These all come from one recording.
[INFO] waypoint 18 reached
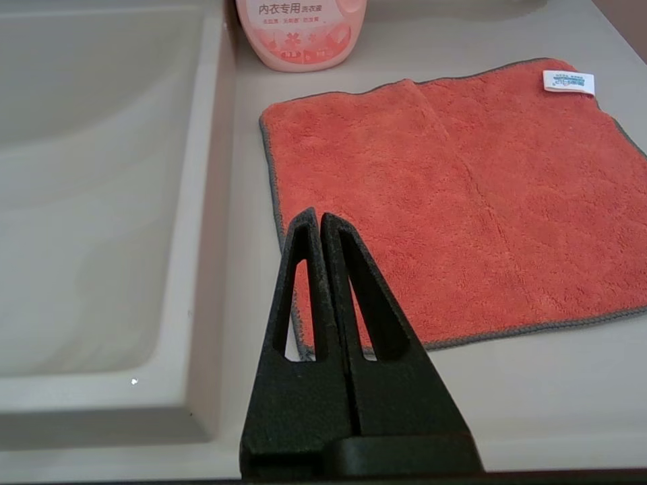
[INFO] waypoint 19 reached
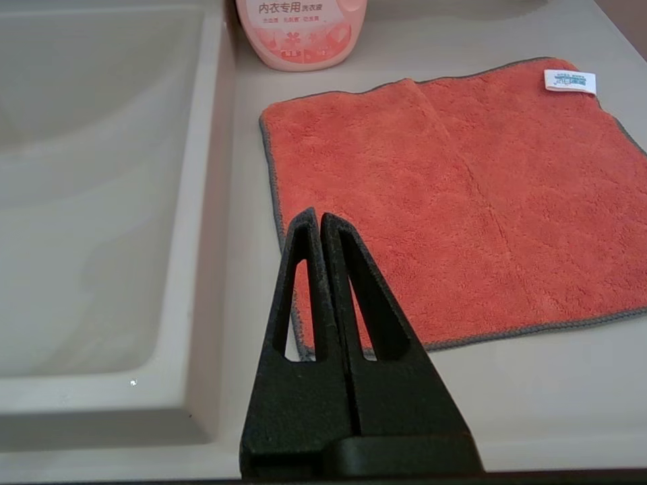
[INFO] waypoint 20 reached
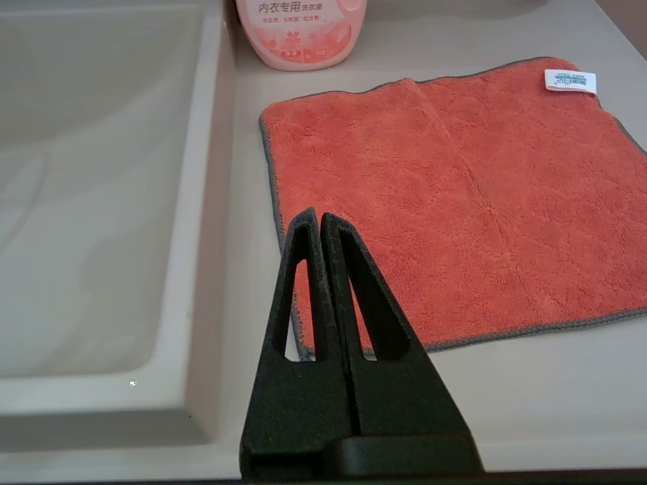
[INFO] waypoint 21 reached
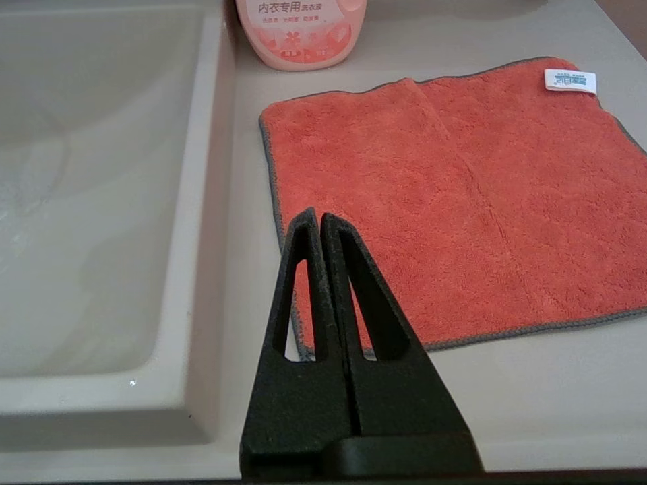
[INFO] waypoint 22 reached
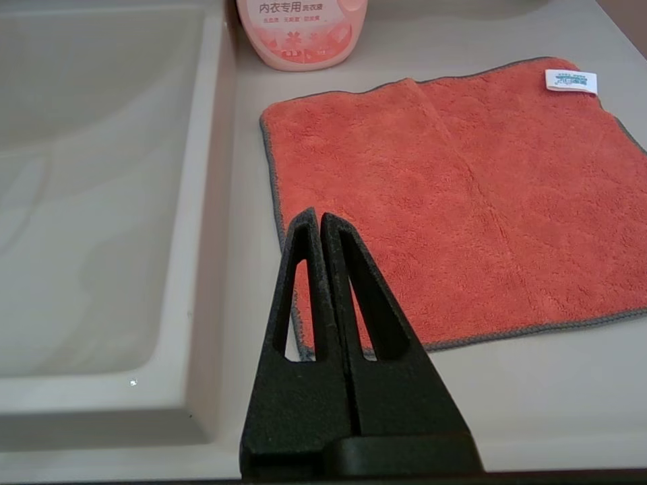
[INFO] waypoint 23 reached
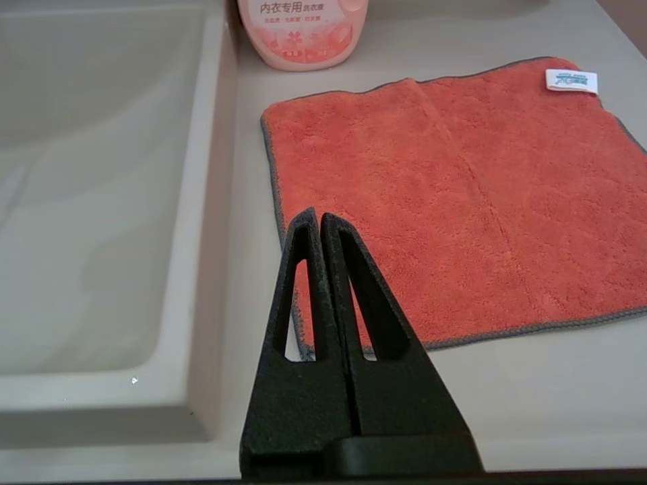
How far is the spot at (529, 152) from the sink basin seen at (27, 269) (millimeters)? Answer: Around 383 millimeters
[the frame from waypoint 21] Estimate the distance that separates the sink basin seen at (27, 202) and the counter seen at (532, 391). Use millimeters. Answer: Around 397 millimeters
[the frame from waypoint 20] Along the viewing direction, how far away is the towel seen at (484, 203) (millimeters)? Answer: Around 298 millimeters
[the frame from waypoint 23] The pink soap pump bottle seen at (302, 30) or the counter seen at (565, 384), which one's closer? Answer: The counter
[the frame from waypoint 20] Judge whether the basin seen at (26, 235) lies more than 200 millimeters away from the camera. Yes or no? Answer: Yes
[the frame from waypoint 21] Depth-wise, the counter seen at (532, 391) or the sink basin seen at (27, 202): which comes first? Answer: The counter
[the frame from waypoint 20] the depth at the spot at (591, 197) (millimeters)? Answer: Around 305 millimeters
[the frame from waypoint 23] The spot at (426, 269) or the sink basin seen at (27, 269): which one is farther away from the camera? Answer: The sink basin seen at (27, 269)
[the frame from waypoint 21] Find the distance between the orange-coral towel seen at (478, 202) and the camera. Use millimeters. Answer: Around 298 millimeters
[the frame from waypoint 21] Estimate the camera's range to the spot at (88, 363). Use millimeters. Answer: Around 265 millimeters
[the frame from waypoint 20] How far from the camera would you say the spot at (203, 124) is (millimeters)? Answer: Around 262 millimeters
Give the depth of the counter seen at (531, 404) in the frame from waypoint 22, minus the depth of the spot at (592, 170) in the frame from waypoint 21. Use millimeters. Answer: -84 millimeters
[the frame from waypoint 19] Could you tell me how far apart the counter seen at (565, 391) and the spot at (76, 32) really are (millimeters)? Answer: Around 425 millimeters
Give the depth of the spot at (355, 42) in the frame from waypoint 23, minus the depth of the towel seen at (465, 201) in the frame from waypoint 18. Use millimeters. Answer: 60 millimeters
